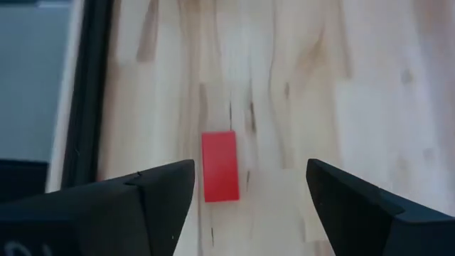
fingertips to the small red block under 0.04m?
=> No.
